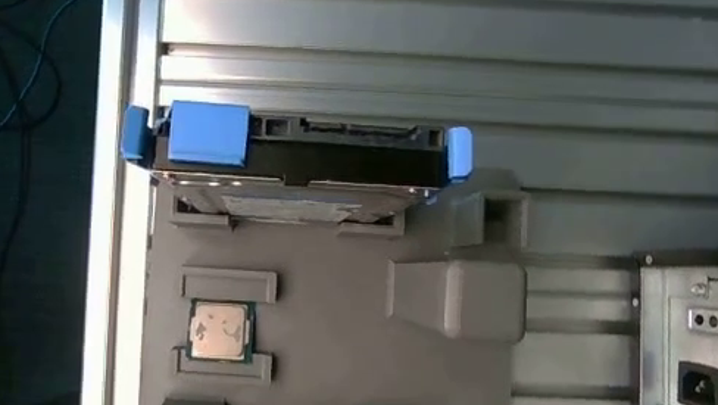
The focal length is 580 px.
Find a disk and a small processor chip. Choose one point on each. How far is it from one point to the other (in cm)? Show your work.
Disk: at (293, 161), depth ≈ 20.0 cm
Small processor chip: at (218, 332), depth ≈ 33.4 cm
Gap in the image plane ≈ 9.0 cm
Depth gap = 33.4 − 20.0 = 13.4 cm
Distance = √(gap in the image plane² + depth gap²) = √(9.0² + 13.4²) = 16.1 cm
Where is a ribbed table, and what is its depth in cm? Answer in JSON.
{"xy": [425, 8], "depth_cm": 36.0}
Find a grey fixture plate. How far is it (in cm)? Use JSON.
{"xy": [473, 374], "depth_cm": 34.6}
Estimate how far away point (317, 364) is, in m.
0.344
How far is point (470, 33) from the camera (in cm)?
35.9
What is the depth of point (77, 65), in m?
1.175
